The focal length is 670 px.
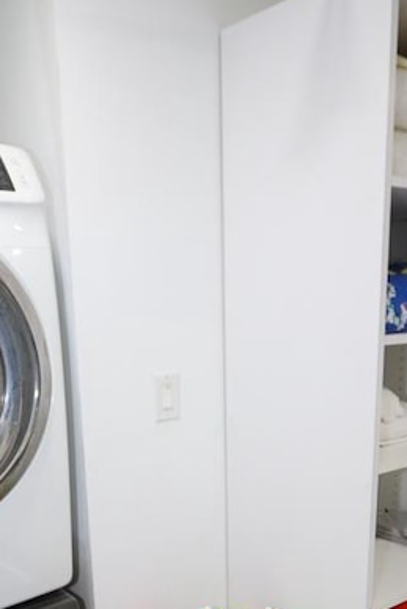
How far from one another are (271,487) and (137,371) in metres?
0.44

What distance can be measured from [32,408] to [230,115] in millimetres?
847

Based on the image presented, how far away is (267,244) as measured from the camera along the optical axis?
5.38ft

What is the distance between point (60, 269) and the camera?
1.54 metres

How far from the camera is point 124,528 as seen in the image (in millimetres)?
1560

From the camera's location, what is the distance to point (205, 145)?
1745 millimetres

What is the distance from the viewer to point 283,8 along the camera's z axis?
5.31 feet

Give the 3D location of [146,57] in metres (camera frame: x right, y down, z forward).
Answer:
(-0.12, -0.51, 1.65)

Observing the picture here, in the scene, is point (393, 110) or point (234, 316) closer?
point (393, 110)

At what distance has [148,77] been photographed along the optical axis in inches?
64.8

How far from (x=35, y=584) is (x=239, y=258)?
909mm

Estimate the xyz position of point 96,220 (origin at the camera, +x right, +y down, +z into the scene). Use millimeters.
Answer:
(-231, -163, 1548)

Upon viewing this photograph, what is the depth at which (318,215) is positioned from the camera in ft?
4.97

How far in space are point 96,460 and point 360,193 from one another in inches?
31.6

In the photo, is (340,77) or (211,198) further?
(211,198)

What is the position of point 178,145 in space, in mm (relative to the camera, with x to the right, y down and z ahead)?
(-57, -345, 1696)

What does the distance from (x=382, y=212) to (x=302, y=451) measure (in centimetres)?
55

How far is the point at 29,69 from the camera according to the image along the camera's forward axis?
5.29ft

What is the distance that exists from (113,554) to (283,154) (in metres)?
1.00

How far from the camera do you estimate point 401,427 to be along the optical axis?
158 cm
